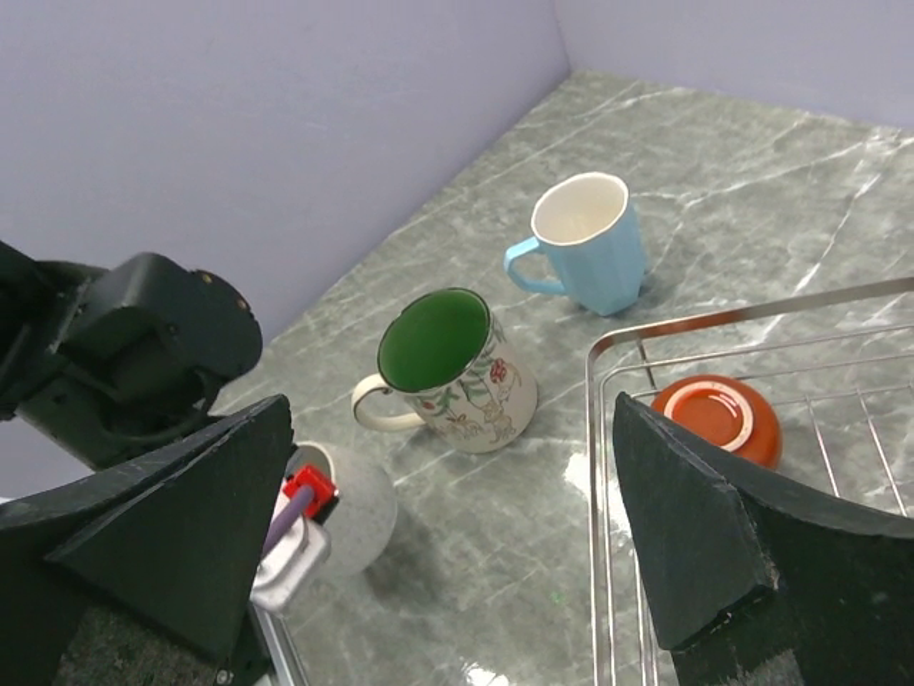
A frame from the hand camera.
If you removed whichever of the light blue mug seen at <586, 222> or the floral mug seen at <446, 356> is further right in the image, which would remain?
the floral mug

From the camera's view, which of left or right makes the statement 'the floral mug seen at <446, 356> lies to the ___ of the light blue mug seen at <586, 222>' true?
left

If a loop walks image rows from top to bottom, which of the floral mug seen at <446, 356> or the light blue mug seen at <586, 222> does it hit last?
the floral mug

